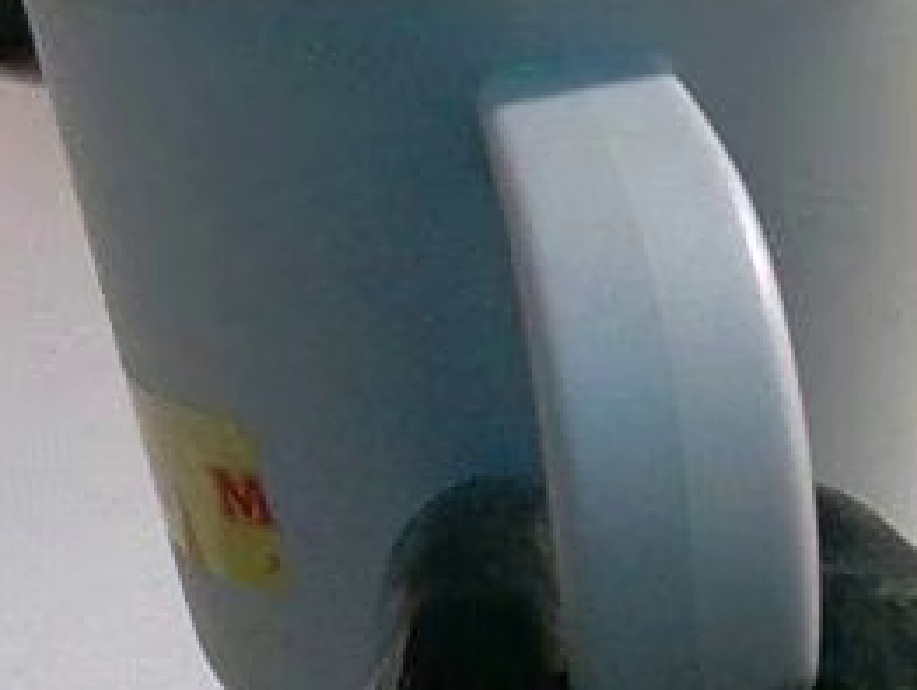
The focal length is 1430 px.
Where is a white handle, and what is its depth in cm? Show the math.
Position in the image: (677, 453)
Endpoints: (548, 487), (808, 447)
Span in pixels = sqrt((808 - 548)**2 + (487 - 447)**2) = 263 px
Actual span ~ 1.2 cm
Depth = focal length * actual span / span in pixels = 1430 * 1.2 / 263 = 6.5 cm
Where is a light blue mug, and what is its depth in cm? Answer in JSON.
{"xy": [505, 75], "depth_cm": 8.7}
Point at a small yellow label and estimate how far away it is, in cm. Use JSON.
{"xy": [225, 530], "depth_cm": 12.4}
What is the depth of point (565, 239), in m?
0.07
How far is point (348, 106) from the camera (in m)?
0.09
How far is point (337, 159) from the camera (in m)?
0.10
